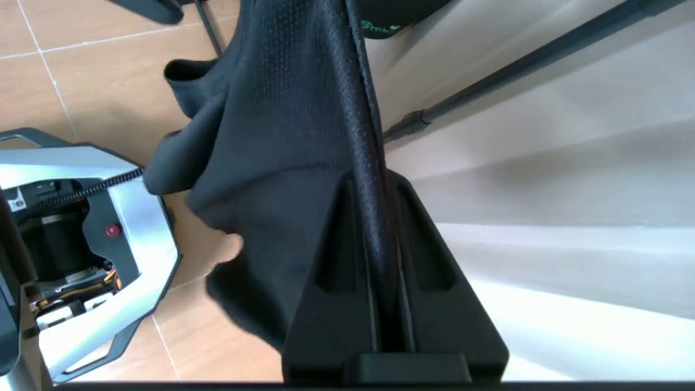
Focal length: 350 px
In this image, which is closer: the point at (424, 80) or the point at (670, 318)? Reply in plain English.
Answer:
The point at (670, 318) is closer to the camera.
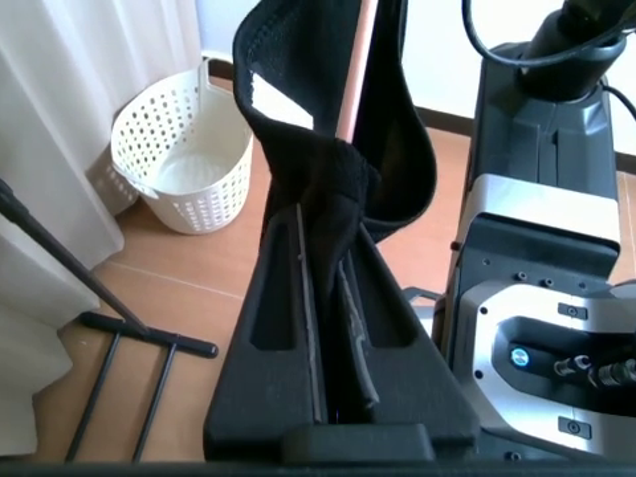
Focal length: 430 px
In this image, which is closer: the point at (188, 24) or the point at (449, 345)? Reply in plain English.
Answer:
The point at (449, 345) is closer to the camera.
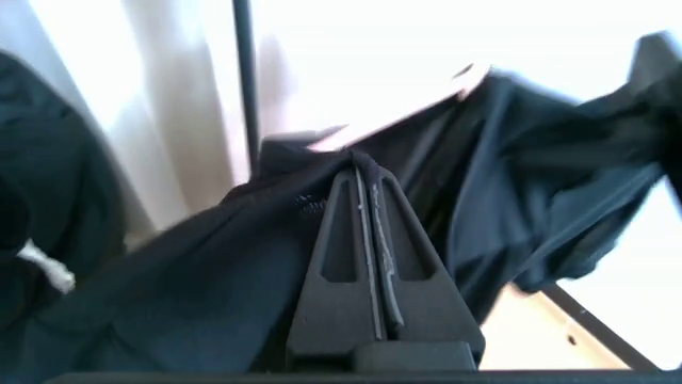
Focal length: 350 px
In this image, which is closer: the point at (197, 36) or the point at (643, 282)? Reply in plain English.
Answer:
The point at (197, 36) is closer to the camera.
